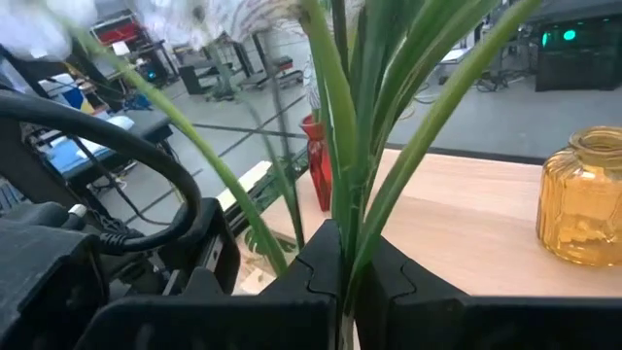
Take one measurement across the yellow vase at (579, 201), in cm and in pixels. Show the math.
Real span: about 10.0 cm
Endpoints: (579, 132), (579, 262)
Apparent span = 262 - 132 = 130 px
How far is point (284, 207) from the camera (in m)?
0.425
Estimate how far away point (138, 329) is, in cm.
3.6
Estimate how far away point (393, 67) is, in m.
0.078
